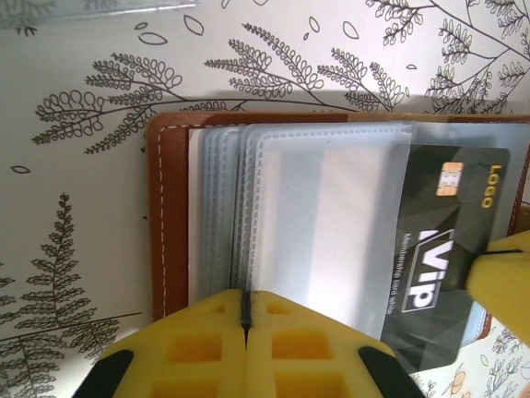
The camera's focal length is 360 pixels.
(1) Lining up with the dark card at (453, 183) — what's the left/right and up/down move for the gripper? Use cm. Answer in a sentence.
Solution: The move is 6.7 centimetres to the right and 2.0 centimetres up.
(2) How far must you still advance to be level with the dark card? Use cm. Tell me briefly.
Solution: About 3.2 centimetres, forward only.
